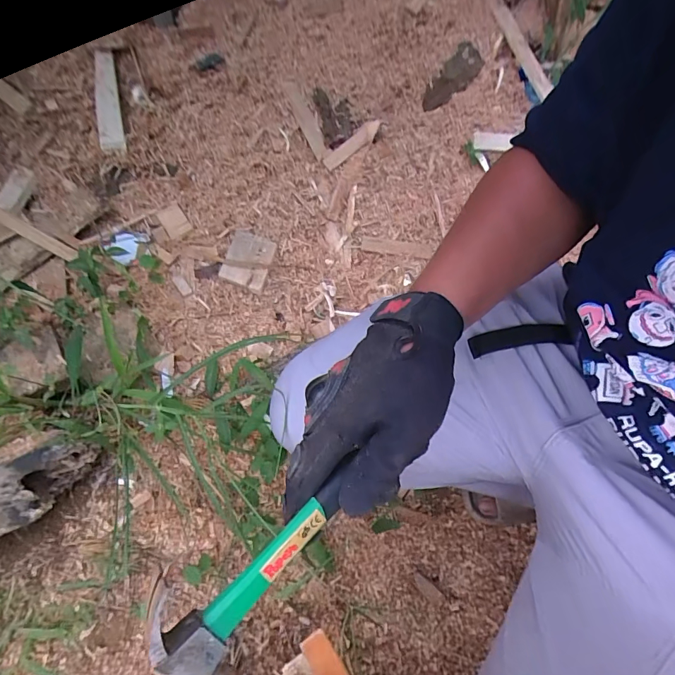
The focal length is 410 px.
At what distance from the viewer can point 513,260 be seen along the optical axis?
1.120 feet

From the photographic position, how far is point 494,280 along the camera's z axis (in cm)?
32.5

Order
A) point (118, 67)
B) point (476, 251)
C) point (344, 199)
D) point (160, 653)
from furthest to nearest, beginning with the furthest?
point (118, 67) → point (344, 199) → point (476, 251) → point (160, 653)

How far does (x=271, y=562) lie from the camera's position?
25.7 centimetres

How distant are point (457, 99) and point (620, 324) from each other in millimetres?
881

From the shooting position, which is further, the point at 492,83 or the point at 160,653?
the point at 492,83

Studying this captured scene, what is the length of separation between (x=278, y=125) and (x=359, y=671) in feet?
3.334

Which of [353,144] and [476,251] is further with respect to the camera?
[353,144]

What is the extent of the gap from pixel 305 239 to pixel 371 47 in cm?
51.5

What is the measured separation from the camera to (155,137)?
2.928ft

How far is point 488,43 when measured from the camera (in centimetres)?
98.8

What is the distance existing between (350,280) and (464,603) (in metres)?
0.592

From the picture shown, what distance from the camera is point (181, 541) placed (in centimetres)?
65.6

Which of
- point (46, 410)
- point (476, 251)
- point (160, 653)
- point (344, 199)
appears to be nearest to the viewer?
point (160, 653)

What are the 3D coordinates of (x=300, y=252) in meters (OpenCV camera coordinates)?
(-0.077, -0.177, 0.854)

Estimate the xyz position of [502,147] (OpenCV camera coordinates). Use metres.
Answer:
(0.392, -0.450, 0.976)

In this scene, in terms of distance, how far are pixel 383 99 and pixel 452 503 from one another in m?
0.871

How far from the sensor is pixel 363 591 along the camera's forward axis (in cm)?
64.4

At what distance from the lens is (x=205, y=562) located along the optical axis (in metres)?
0.647

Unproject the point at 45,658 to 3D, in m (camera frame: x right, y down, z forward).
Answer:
(-0.418, 0.460, 0.589)

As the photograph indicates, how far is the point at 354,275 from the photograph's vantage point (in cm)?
85.1

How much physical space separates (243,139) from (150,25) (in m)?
0.416

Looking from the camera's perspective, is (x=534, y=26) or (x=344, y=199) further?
(x=534, y=26)
